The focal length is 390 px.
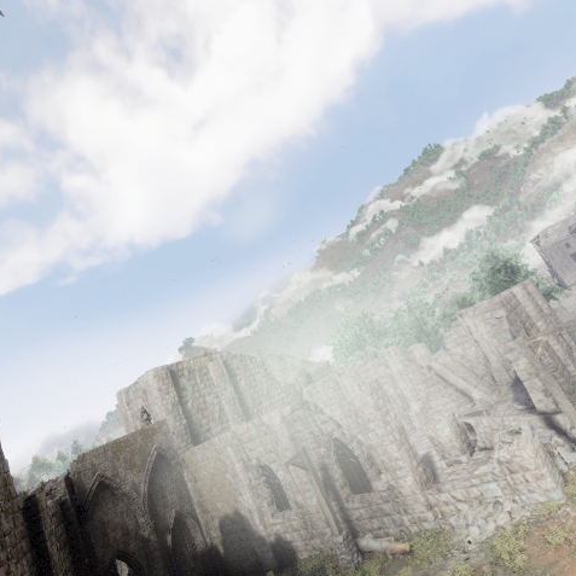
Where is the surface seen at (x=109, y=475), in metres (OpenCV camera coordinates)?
(-10.25, 10.53, 22.43)

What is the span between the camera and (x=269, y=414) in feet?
69.2

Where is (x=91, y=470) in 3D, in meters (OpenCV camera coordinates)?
(-11.01, 10.02, 21.81)

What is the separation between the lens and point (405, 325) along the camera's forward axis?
41622 millimetres

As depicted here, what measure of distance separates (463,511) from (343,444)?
8586 millimetres

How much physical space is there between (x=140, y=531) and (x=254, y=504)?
6559 millimetres

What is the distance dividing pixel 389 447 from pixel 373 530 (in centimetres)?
430

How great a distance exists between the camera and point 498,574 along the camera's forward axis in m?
12.2

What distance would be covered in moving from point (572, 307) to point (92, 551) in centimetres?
6908

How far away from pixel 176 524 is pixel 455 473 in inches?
647

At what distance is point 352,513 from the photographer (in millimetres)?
19134

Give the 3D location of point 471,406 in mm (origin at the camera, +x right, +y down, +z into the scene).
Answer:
(11864, 7604, 27121)

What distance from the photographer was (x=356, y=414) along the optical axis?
18.0 metres

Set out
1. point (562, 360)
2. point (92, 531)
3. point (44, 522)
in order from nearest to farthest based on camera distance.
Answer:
point (44, 522) → point (92, 531) → point (562, 360)

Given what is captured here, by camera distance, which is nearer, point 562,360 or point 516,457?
point 516,457

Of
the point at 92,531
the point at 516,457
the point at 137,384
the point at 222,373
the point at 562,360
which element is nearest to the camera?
the point at 516,457

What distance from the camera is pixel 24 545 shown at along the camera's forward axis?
14.3m

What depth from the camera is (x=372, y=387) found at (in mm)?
17989

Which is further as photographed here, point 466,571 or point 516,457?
point 516,457

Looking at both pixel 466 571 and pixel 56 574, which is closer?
pixel 466 571

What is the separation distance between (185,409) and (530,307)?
24230 millimetres

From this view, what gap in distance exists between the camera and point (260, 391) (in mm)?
34215

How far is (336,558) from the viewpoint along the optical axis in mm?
19003
